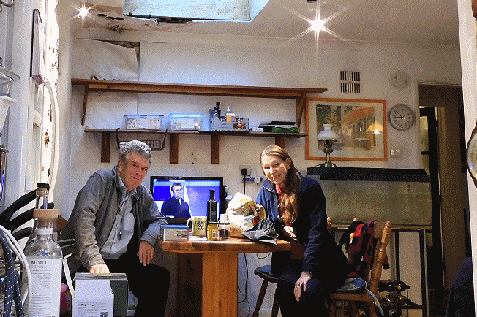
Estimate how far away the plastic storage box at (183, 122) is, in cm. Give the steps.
Endpoints: (167, 121), (203, 122)
Actual span ≈ 32.8 cm
Apparent span = √((203 - 167)² + (122 - 121)²) = 36 px
Focal length ≈ 510 px
Depth = focal length · actual span / apparent span = 510 · 32.8 / 36 = 464.7 cm
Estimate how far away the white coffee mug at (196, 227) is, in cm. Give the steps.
Endpoints: (196, 215), (196, 236)
Actual span ≈ 13.7 cm
Apparent span = 236 - 215 = 21 px
Depth = focal length · actual span / apparent span = 510 · 13.7 / 21 = 332.7 cm
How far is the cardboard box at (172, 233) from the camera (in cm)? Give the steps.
Endpoints: (159, 233), (189, 233)
Actual span ≈ 18.4 cm
Apparent span = 189 - 159 = 30 px
Depth = focal length · actual span / apparent span = 510 · 18.4 / 30 = 312.8 cm
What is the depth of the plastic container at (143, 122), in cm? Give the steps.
Endpoints: (123, 117), (163, 117)
Actual span ≈ 35.7 cm
Apparent span = 163 - 123 = 40 px
Depth = focal length · actual span / apparent span = 510 · 35.7 / 40 = 455.2 cm
